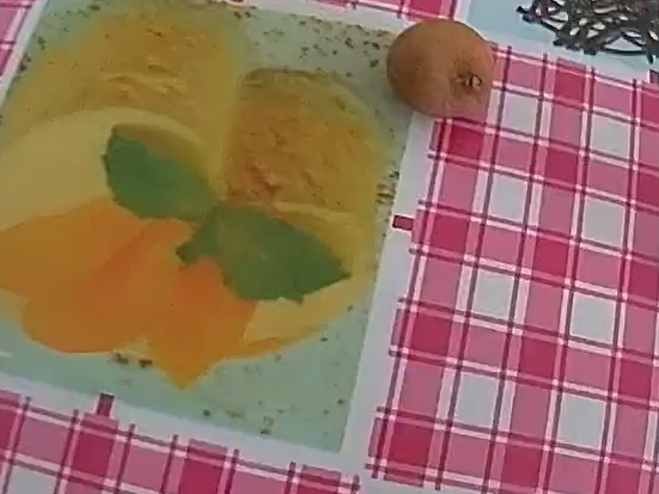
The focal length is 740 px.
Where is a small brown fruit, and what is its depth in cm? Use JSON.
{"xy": [437, 59], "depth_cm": 16.7}
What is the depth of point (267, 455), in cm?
16.2
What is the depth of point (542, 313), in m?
0.176
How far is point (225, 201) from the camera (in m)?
0.178
